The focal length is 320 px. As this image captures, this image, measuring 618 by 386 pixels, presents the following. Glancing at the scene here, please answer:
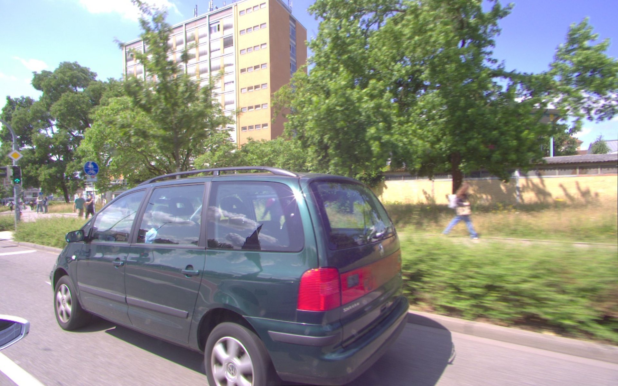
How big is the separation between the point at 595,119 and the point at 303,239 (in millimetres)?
13627

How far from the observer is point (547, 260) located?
356 centimetres

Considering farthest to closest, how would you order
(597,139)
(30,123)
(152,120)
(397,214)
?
(597,139) → (30,123) → (152,120) → (397,214)

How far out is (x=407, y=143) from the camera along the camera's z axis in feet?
39.6

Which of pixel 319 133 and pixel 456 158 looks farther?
pixel 456 158

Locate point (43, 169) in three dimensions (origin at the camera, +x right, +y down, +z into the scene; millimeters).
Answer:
(-35243, -3770, 41916)

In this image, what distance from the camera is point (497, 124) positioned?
11.6m

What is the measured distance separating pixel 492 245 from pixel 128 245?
13.6 feet

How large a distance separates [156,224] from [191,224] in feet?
1.03

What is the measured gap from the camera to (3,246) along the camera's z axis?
10.7 metres

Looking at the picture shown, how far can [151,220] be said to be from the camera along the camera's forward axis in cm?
283

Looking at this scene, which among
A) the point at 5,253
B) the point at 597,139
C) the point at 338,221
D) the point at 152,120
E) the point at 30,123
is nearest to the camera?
the point at 338,221

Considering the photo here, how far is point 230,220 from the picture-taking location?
2.23 meters

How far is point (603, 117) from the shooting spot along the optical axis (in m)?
11.5

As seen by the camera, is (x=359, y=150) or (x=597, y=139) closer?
(x=359, y=150)

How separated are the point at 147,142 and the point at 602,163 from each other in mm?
24158

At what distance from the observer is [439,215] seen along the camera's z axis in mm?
14015

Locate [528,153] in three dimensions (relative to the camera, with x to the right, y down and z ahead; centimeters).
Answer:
(807, -160, 1163)

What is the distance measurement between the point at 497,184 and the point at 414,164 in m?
13.2

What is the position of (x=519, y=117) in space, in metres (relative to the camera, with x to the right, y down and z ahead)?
(7.94, -2.94, 11.93)

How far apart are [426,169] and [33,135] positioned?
157 feet

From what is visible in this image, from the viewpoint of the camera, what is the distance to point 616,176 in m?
18.6

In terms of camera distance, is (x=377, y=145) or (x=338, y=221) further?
(x=377, y=145)
